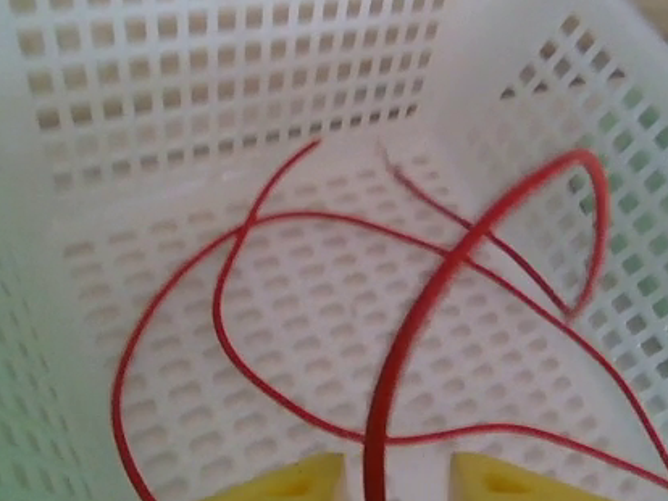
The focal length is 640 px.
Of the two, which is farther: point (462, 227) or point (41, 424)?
point (462, 227)

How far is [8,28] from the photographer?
192 mm

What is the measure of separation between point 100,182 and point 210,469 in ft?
0.375

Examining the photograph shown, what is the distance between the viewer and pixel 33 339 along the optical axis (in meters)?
0.194

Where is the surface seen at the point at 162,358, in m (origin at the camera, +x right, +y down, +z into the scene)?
(-0.060, 0.038, 0.227)

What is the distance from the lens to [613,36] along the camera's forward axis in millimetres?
238

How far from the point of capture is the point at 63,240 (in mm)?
239

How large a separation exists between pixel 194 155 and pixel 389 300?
9.8 centimetres

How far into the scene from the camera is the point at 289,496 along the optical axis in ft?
0.256

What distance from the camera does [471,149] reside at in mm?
299

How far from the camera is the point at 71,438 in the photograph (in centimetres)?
18.6

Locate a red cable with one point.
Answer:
(409, 326)

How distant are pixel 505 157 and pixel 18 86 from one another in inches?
7.72

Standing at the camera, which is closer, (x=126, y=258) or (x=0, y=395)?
(x=0, y=395)

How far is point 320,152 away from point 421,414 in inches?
4.90

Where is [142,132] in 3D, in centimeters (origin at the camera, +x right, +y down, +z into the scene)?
(-7.0, -4.4, 24.1)

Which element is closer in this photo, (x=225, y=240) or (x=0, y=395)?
(x=0, y=395)

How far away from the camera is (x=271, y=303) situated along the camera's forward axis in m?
0.249
